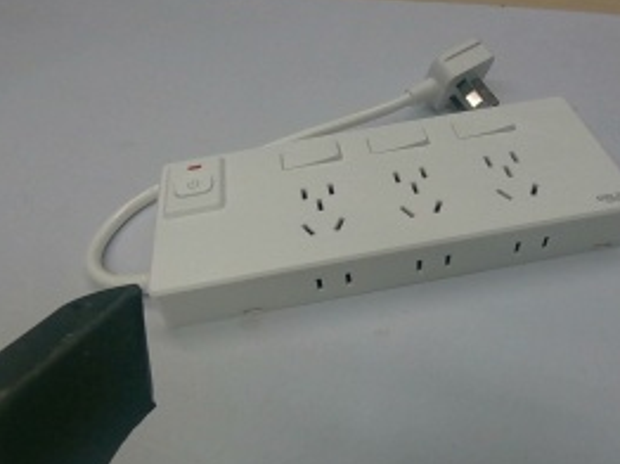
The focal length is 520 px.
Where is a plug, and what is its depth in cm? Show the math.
Position in the image: (457, 72)
Edge pixels: (426, 79), (485, 72)
Size in pixels = sqrt((485 - 426)**2 + (79 - 72)**2) = 59 px
Real size ~ 3.5 cm
Distance from the camera = focal length * real size / size in pixels = 520 * 3.5 / 59 = 30.8 cm
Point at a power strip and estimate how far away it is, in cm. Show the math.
Position in the image: (327, 216)
Edge pixels: (154, 248), (615, 167)
Size in pixels = sqrt((615 - 154)**2 + (248 - 167)**2) = 468 px
Real size ~ 21.1 cm
Distance from the camera = focal length * real size / size in pixels = 520 * 21.1 / 468 = 23.4 cm
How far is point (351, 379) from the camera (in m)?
0.20
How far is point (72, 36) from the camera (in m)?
0.43
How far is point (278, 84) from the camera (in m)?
0.35
